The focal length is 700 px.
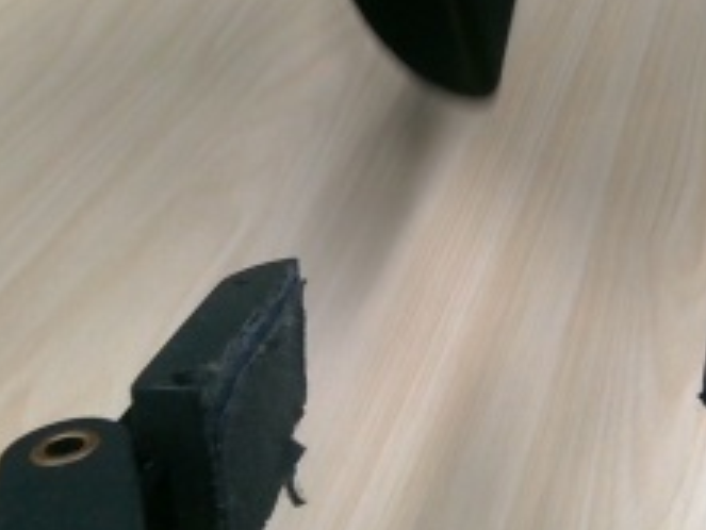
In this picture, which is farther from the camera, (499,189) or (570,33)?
(570,33)

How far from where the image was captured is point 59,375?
23.1cm

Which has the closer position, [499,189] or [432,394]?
[432,394]

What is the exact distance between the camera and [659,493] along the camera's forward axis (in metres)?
0.190

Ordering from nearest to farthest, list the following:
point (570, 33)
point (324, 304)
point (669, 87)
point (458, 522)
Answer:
point (458, 522)
point (324, 304)
point (669, 87)
point (570, 33)

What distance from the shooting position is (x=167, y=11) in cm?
34.8

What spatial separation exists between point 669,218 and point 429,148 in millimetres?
98

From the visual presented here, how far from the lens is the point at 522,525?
0.619 ft

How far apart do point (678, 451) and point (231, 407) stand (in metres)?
0.169

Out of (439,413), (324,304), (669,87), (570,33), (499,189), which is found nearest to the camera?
(439,413)

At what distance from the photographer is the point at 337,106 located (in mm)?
299

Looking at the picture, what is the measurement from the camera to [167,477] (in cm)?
7.3

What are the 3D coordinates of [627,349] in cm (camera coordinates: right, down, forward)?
(9.0, 2.8, 21.8)

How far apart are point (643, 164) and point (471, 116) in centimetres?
7.4

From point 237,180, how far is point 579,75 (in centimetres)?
15.7

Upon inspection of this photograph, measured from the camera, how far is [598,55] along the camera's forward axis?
31.0 cm

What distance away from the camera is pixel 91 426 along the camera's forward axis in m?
0.073

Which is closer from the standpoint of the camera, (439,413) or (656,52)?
(439,413)

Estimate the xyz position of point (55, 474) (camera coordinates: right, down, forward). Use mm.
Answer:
(-26, 19, 66)

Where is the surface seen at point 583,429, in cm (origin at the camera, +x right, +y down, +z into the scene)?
(7.0, 5.0, 20.3)

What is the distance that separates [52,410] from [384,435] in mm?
102

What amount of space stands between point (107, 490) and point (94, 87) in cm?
28.4

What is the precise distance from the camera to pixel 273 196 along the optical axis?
10.65 inches
